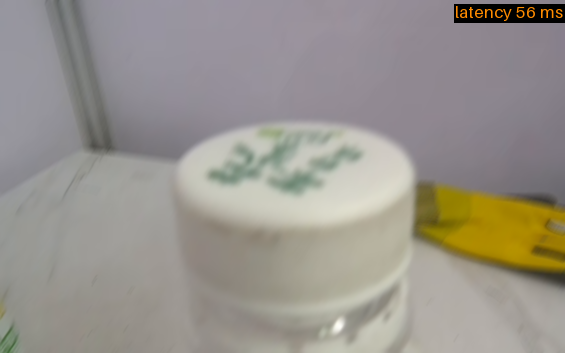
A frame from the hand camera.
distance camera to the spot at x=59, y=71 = 69.8cm
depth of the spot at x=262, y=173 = 5.4cm
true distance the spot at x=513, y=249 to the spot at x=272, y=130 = 43.3cm
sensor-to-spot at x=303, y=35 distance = 60.6cm
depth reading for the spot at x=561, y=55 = 53.2cm
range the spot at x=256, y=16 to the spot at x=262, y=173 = 59.3cm
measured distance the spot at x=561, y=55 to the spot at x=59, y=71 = 66.4cm
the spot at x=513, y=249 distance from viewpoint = 42.5cm
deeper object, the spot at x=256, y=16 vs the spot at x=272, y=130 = the spot at x=256, y=16
